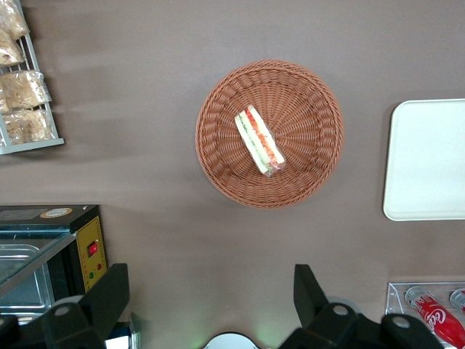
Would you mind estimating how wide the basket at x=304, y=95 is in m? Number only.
0.294
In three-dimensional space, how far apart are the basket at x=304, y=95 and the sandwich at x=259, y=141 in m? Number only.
0.148
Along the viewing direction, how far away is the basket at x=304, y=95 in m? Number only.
0.574
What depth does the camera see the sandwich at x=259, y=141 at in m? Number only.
0.526
